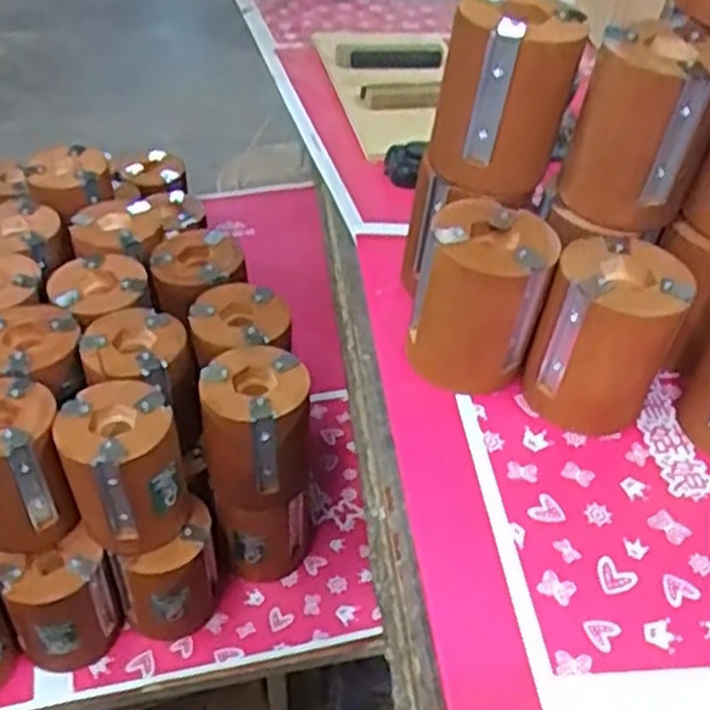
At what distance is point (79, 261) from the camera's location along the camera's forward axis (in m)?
0.706

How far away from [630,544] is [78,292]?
46.5 centimetres

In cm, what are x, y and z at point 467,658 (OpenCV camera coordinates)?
(5.6, 15.0, 40.8)

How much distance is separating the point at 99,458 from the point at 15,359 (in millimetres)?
120

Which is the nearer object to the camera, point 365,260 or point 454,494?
point 454,494

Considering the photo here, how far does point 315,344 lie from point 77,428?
45.0cm

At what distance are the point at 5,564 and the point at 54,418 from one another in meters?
0.123

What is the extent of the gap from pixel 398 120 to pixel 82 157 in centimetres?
32.5

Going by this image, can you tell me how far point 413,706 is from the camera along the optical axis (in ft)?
1.313

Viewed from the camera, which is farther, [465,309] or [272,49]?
[272,49]

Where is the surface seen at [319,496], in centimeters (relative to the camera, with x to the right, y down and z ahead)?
(-3.4, 13.3, 78.2)

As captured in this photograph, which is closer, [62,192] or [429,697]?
[429,697]

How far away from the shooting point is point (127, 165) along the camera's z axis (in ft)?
3.491

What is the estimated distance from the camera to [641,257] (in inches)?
20.35

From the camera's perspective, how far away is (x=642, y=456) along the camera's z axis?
527 mm

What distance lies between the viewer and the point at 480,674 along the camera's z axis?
15.81 inches

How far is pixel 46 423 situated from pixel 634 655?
0.391 m

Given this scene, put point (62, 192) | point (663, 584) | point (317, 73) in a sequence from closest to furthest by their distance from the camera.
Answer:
point (663, 584) → point (62, 192) → point (317, 73)

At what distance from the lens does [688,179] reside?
53.4 cm

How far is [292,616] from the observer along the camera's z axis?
0.682 metres

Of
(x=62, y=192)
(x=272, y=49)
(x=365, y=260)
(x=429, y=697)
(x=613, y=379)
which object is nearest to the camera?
(x=429, y=697)

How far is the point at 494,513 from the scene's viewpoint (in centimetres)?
47.6

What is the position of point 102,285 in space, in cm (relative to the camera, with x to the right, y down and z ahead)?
(-20.8, -5.7, 69.0)
